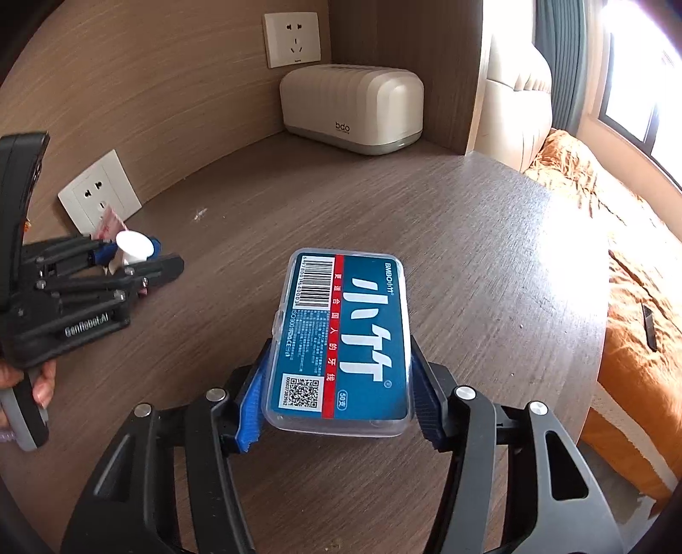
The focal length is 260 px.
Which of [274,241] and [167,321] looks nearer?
[167,321]

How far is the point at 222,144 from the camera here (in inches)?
11.00

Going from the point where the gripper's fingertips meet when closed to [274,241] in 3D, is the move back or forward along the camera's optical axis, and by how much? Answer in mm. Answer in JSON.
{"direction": "forward", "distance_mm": 53}

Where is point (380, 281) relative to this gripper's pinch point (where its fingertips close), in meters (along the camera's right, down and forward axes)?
(0.016, -0.036, -0.015)

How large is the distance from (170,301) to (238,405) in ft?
0.40

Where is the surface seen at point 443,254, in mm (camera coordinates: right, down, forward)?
(70, -18, 168)

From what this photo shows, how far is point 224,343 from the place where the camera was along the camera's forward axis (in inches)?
5.24

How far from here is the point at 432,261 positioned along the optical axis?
6.46 inches

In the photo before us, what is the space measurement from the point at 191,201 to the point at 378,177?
0.625 ft

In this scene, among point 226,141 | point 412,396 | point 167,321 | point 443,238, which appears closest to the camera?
point 412,396

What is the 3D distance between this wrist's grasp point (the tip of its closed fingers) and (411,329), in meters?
0.04

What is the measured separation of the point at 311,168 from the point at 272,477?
25.7 centimetres

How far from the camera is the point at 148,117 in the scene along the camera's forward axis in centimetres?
18.6

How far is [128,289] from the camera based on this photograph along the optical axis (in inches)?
4.51

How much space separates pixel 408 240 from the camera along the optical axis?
6.96 inches

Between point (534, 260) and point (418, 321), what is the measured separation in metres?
0.12

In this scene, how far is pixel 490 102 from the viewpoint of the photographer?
362mm

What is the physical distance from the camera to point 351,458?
0.10 meters

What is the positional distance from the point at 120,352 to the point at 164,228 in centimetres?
12.7

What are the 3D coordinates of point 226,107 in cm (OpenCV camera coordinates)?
(-14.0, -21.4, 25.0)

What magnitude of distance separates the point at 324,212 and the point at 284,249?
0.157 feet

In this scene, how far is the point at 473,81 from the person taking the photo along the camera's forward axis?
7.66 inches

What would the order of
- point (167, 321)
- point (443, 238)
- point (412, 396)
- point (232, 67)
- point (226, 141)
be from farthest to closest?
point (226, 141) > point (232, 67) > point (443, 238) > point (167, 321) > point (412, 396)

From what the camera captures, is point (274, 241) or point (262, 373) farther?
point (274, 241)

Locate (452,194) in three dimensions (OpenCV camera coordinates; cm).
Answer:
(10.2, -7.7, 21.3)

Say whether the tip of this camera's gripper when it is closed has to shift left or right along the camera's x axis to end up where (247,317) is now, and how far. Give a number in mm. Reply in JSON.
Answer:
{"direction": "left", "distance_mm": 55}

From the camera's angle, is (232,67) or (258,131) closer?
(232,67)
